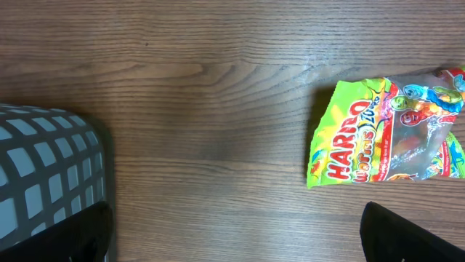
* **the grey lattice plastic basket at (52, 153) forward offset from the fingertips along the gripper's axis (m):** 0.100
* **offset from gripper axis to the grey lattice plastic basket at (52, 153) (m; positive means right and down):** [-0.154, 0.033]
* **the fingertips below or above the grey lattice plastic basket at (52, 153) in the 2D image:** below
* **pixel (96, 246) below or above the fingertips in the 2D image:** below
